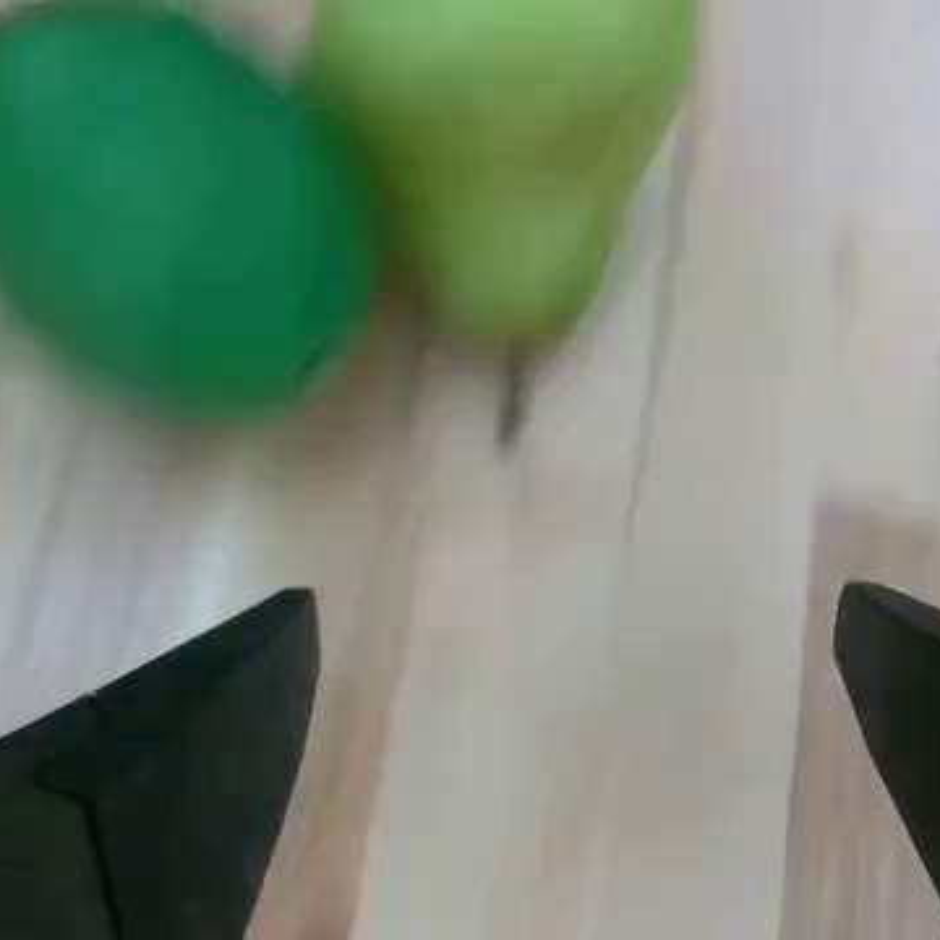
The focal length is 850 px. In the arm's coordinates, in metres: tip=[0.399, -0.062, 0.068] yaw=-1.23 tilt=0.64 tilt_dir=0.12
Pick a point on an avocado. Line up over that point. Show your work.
Avocado: at (157, 236)
Going straight down, the gripper lands at: (495, 663)
Gap right in the picture ≈ -0.063 m
Gap up in the picture ≈ 0.064 m
Picture right, in the arm's axes = (cos(yaw), sin(yaw)) = (cos(-1.23), sin(-1.23)) = (0.334, -0.942)
Picture up, in the arm's axes = (-sin(yaw), cos(yaw)) = (0.942, 0.334)
Move = gap right × picture right + gap up × picture up = -0.063 × (0.334, -0.942) + 0.064 × (0.942, 0.334) = (0.039, 0.081) m
Target = tip + move = (0.399, -0.062) + (0.039, 0.081) = (0.438, 0.019) m
Distance to move = √(0.039² + 0.081²) = 0.090 m
Already lined up (within 0.02 m)? 0.090 ≥ 0.02, so no
